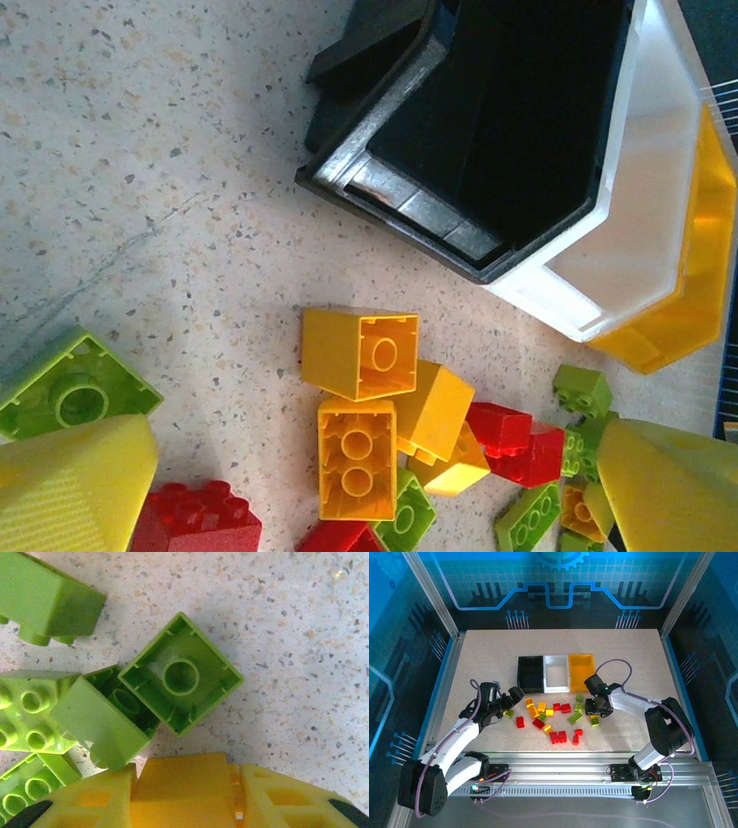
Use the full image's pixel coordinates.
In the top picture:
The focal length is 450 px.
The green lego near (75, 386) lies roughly 9.0 cm from the fingertips.
